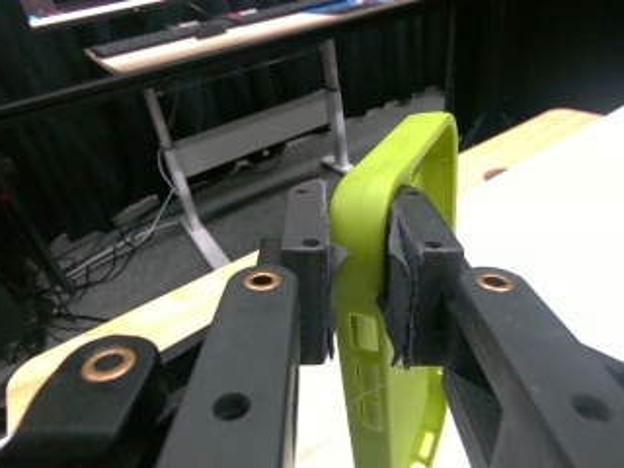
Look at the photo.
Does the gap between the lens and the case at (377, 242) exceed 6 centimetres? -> yep
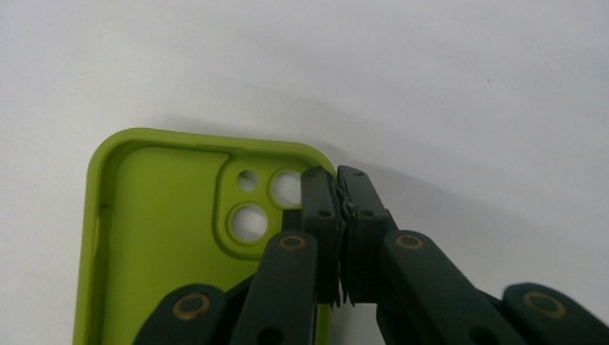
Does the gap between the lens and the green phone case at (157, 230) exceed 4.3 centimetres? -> yep
